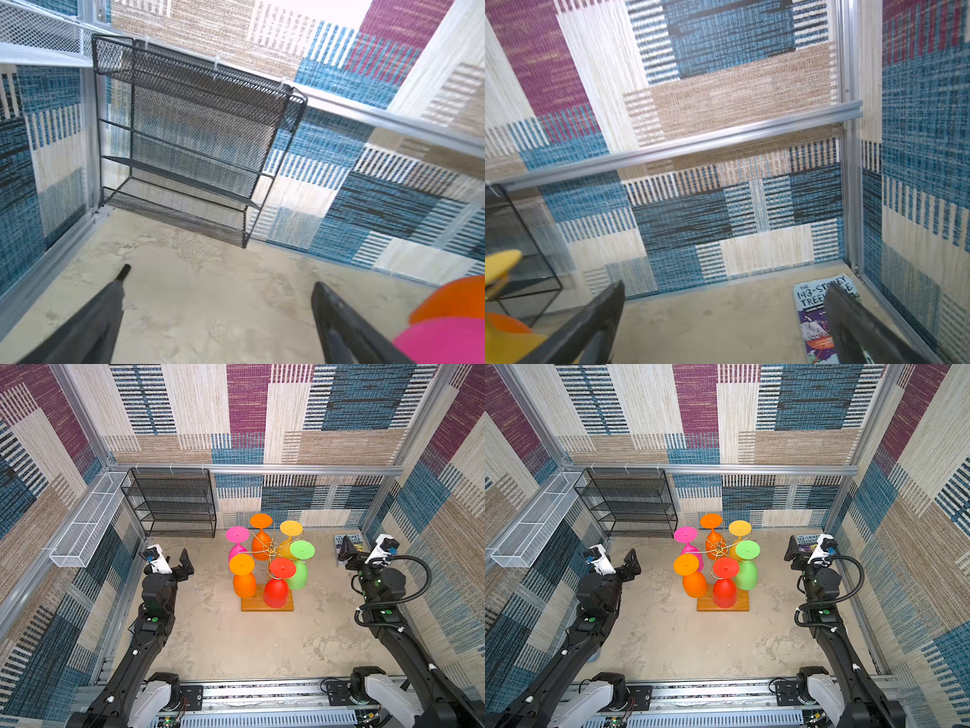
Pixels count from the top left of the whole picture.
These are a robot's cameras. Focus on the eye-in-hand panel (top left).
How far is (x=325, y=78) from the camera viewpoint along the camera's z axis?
1.478ft

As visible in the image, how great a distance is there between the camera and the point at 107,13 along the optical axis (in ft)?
1.21

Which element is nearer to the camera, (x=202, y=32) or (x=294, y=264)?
(x=202, y=32)

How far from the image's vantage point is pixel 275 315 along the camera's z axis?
0.43 metres

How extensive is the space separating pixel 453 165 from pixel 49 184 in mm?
916

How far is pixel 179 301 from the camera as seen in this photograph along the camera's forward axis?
1.255 ft

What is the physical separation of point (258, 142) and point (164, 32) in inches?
11.87

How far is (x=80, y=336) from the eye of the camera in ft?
0.19

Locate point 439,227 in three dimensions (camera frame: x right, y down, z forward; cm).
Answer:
(53.1, 11.5, 64.1)

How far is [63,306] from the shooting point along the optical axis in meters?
0.30

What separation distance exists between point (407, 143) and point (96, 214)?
79.1 centimetres

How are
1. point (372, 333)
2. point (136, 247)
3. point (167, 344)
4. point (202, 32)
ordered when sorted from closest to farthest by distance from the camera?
point (372, 333) < point (167, 344) < point (202, 32) < point (136, 247)

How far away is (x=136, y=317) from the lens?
0.33m

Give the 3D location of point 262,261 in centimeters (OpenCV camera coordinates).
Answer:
(4.8, 19.0, 54.1)

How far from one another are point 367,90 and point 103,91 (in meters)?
0.58

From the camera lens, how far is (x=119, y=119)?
17.44 inches

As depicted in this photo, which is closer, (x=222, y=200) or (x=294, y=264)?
(x=222, y=200)

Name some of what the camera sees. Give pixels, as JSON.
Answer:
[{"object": "pink glass", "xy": [455, 341]}]
